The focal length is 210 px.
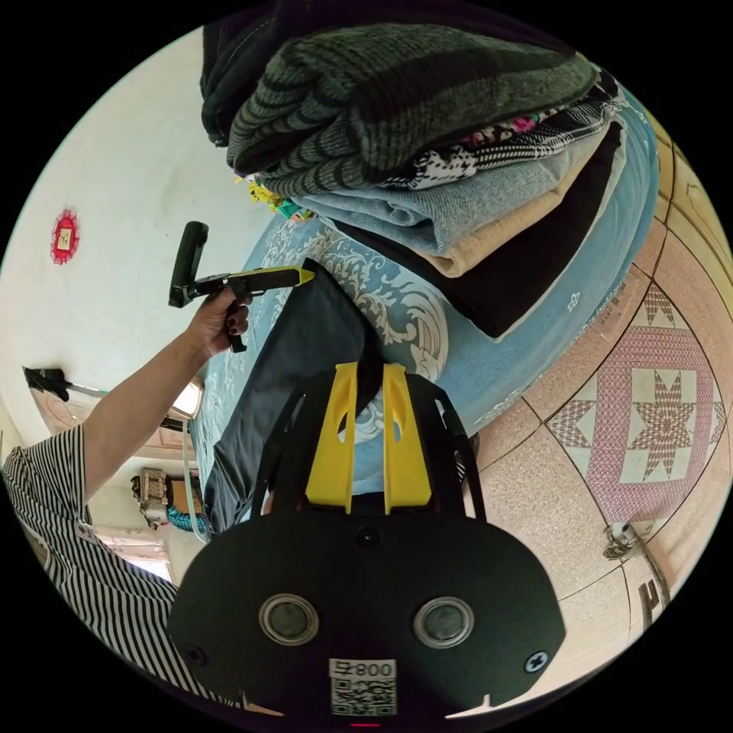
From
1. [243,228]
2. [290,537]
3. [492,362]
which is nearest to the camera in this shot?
[290,537]

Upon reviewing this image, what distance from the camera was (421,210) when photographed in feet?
0.334

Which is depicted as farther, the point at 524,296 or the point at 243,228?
the point at 243,228

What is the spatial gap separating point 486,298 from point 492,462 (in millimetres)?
992

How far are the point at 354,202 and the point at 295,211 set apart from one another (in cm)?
52.9

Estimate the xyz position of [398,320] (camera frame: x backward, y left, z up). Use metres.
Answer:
(-0.303, -0.041, 0.076)

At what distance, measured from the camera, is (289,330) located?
1.623 ft

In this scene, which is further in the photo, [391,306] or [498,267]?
[391,306]

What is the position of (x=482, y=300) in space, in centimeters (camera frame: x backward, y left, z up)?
(-14.8, -8.7, 5.6)

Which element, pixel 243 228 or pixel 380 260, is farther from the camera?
pixel 243 228

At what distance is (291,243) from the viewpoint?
2.108ft

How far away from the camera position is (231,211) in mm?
789

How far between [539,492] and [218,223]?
2060 millimetres

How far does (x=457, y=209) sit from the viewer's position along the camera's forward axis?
0.096 metres

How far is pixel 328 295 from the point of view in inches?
16.32

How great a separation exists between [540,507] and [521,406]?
19.26 inches

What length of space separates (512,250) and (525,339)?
0.512ft

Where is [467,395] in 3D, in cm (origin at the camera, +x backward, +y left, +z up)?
(-29.4, -14.3, -3.3)

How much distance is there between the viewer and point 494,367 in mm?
269

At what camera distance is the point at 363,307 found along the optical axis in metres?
0.359

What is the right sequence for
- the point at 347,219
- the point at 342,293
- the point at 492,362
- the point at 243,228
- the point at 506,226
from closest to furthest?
1. the point at 506,226
2. the point at 347,219
3. the point at 492,362
4. the point at 342,293
5. the point at 243,228

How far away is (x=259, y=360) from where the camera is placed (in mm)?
583

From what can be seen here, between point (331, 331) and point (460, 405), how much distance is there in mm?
256
